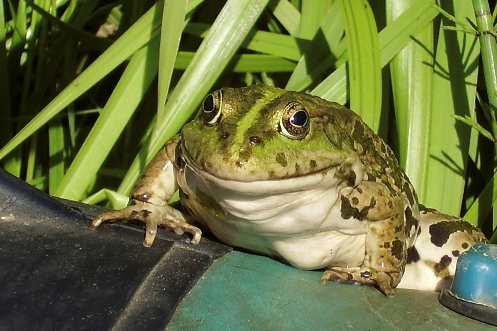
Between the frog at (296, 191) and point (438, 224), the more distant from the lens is point (438, 224).
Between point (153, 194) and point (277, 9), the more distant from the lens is point (277, 9).
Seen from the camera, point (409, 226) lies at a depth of 0.193 m.
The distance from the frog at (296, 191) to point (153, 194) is 0.036 m.
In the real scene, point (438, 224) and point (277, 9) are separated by 0.066 m, point to point.
